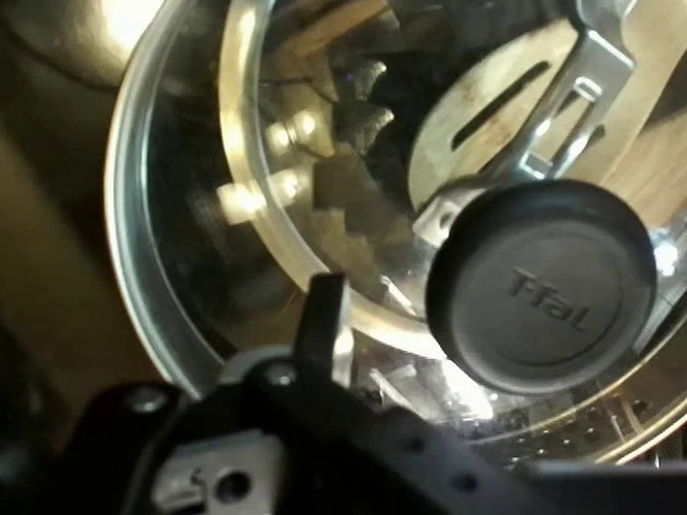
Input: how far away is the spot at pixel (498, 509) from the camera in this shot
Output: Somewhere near 80 millimeters.
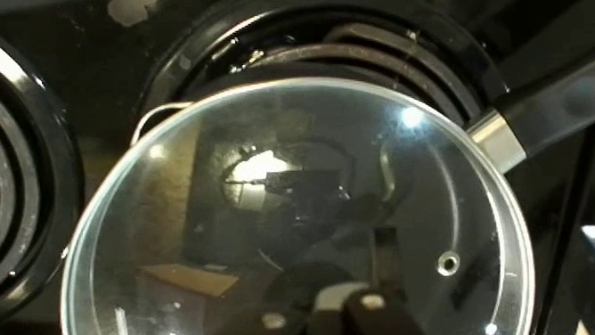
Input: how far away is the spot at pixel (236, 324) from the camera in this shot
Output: Somewhere near 118 millimeters.
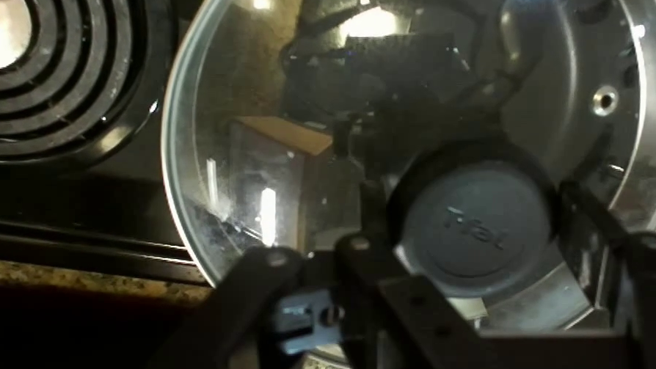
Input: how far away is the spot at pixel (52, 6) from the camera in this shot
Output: Somewhere near 280 millimeters.
